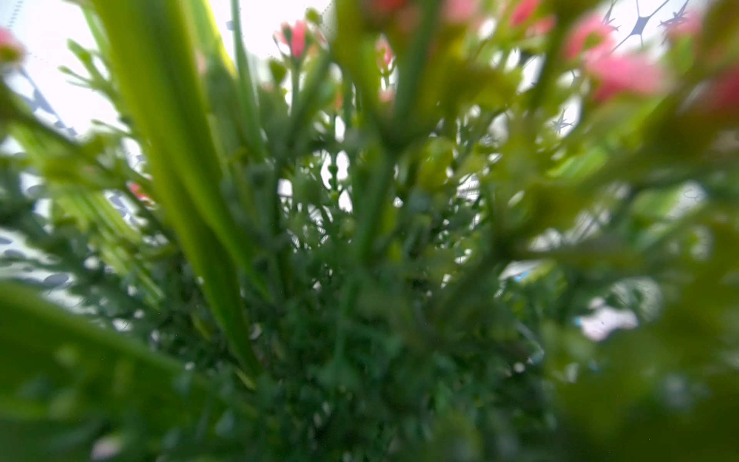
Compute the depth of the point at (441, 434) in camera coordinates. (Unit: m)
0.065 m
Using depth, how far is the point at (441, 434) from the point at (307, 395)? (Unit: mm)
38 mm
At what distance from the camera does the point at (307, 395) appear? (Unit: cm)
7.7 cm
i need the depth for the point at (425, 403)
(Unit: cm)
8.1 cm
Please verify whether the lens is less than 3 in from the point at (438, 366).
no
